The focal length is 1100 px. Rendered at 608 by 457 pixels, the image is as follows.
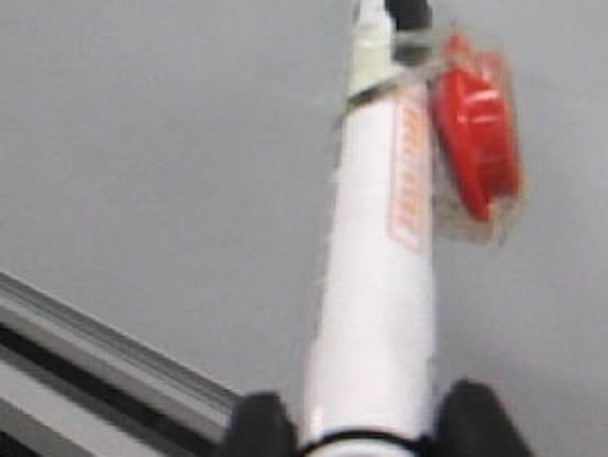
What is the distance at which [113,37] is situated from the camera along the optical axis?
0.287m

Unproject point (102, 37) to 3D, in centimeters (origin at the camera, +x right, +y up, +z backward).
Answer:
(-5.2, 5.0, -29.0)

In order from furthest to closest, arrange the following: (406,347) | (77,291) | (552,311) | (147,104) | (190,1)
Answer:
1. (77,291)
2. (147,104)
3. (190,1)
4. (552,311)
5. (406,347)

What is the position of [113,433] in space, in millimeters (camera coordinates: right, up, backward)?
(-65, -70, -386)

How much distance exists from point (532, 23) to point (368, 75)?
0.052 m

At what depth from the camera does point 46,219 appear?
347 millimetres

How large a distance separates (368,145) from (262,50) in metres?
0.108

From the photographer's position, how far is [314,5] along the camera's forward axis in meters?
0.238

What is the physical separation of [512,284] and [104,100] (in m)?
0.128

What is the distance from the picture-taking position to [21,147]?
33.8cm

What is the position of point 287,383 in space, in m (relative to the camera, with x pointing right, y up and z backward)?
(-0.004, -0.042, -0.302)

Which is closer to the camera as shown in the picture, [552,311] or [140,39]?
[552,311]

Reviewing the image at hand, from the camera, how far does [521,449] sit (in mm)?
99

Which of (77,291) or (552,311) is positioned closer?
(552,311)

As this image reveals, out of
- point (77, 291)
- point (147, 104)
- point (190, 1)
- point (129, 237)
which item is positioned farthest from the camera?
point (77, 291)

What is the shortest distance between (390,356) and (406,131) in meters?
0.047

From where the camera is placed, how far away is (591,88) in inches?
7.95

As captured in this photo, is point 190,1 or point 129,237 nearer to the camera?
point 190,1

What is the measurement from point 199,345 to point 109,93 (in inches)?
3.03

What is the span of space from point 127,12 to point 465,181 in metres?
0.148

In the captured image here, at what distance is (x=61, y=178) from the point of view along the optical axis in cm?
33.1

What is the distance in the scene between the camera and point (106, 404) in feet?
1.223

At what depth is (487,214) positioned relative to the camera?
0.156 metres
